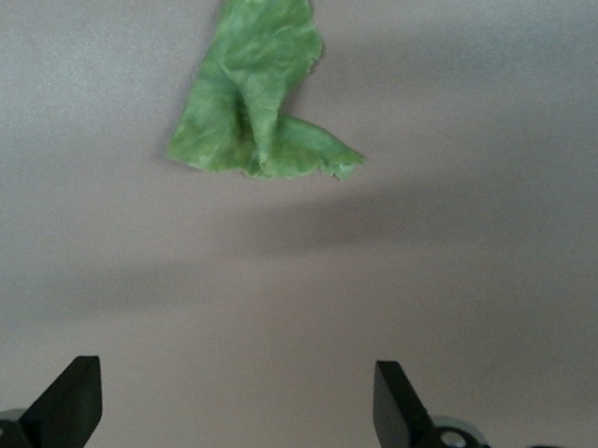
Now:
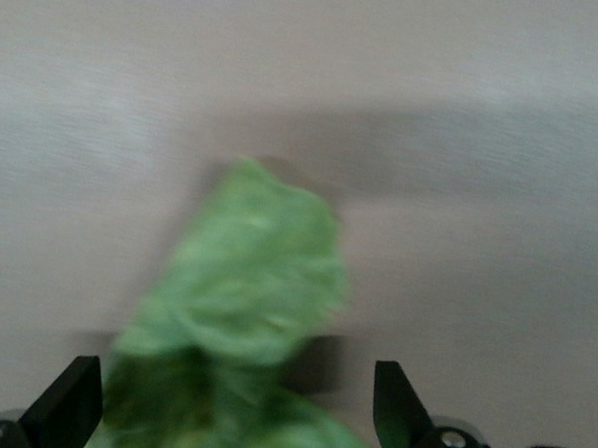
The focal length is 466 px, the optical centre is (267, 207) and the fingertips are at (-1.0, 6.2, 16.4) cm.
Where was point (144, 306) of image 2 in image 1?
[204, 67]
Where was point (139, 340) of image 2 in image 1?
[203, 86]
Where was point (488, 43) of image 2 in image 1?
out of view
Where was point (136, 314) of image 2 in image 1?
[199, 73]
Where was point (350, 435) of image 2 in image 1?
[336, 138]
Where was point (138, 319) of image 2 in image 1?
[201, 75]
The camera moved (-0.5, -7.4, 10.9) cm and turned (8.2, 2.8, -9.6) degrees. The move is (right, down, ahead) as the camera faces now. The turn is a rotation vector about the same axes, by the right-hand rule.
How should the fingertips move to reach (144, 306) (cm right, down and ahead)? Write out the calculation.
Same point in image 1: (204, 67)
Lens distortion: small
Without the rotation = (204, 67) rotated by (-8.2, -2.8, 9.6) degrees = (201, 126)
Shift in y = 126 - 306 = -180 px
Pixels from centre = 126 - 207 = -81 px
Depth = (focal length · move down - pixels from centre · move ahead) / shift = (466 · (-7.4) - (-81) · 10.9) / (-180) = (-3448.4 - (-882.9)) / (-180) = -2565.5 / (-180) = 14.3 cm
Right of the camera = (x - centre x) · depth / focal length = (144 - 267) · 14.3 / 466 = -3.8 cm
Down from the camera = (y - centre y) · depth / focal length = (306 - 207) · 14.3 / 466 = 3.0 cm
Offset = (right, down, depth) - fingertips = (-3.8, 3.0, 14.3) - (-1.0, 6.2, 16.4) = (-2.8, -3.2, -2.1) cm
Between the fingers? no
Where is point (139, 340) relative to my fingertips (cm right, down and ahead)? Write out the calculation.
Same point in image 1: (203, 86)
Lens distortion: small
Without the rotation = (203, 86) rotated by (-8.2, -2.8, 9.6) degrees = (197, 144)
Shift in y = 144 - 340 = -196 px
Pixels from centre = 144 - 207 = -63 px
Depth = (focal length · move down - pixels from centre · move ahead) / shift = (466 · (-7.4) - (-63) · 10.9) / (-196) = (-3448.4 - (-686.7)) / (-196) = -2761.7 / (-196) = 14.1 cm
Right of the camera = (x - centre x) · depth / focal length = (139 - 267) · 14.1 / 466 = -3.9 cm
Down from the camera = (y - centre y) · depth / focal length = (340 - 207) · 14.1 / 466 = 4.0 cm
Offset = (right, down, depth) - fingertips = (-3.9, 4.0, 14.1) - (-1.0, 6.2, 16.4) = (-2.9, -2.2, -2.3) cm
Between the fingers? no
